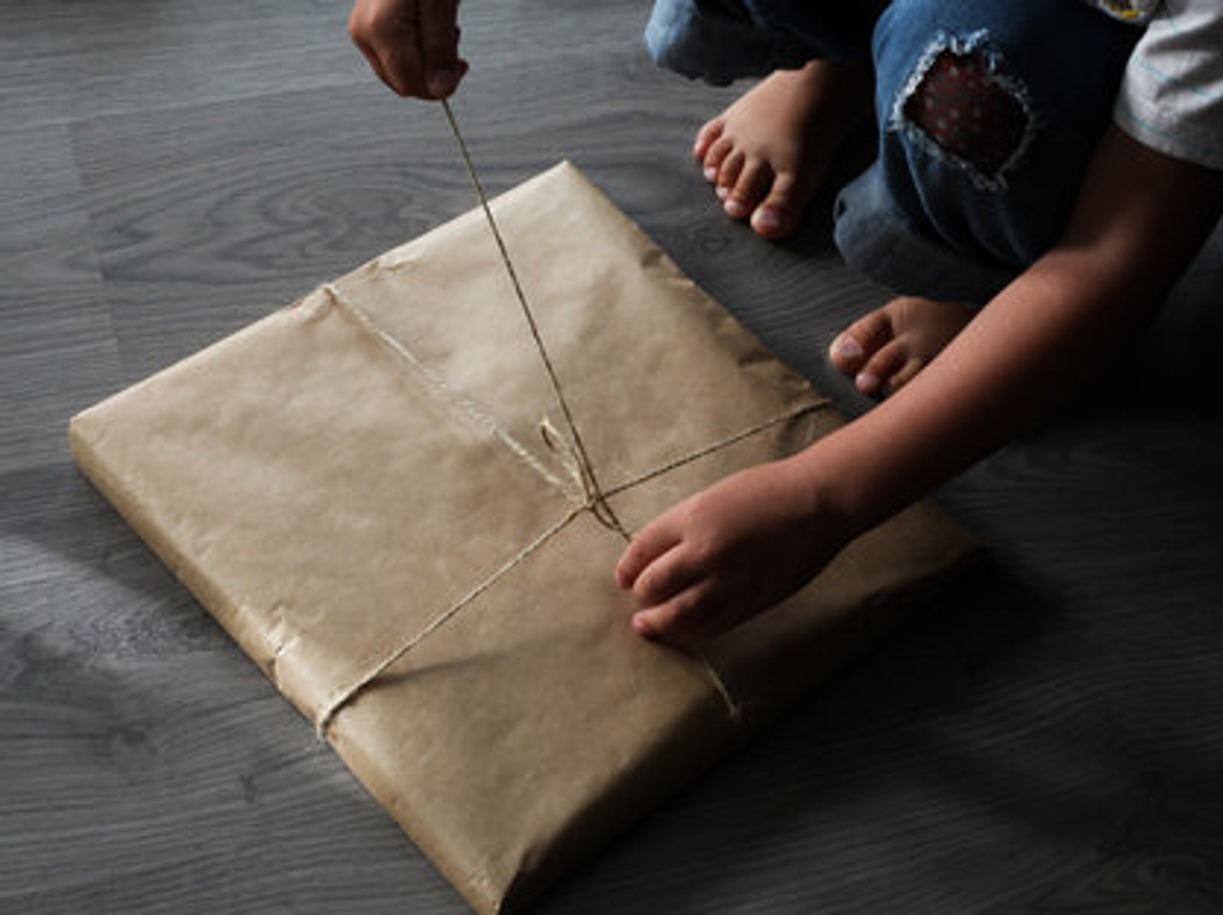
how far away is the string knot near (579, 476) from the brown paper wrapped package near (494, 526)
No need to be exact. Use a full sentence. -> A straight line from the brown paper wrapped package near (494, 526) to the string knot near (579, 476) would be 44 mm long.
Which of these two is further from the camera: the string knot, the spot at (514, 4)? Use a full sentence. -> Between the spot at (514, 4) and the string knot, the one that lies farther from the camera is the spot at (514, 4).
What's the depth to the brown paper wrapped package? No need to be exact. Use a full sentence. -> The brown paper wrapped package sits 1028 mm from the camera.
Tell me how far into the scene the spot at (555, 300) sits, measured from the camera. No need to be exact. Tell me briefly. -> The spot at (555, 300) sits 1096 mm from the camera.
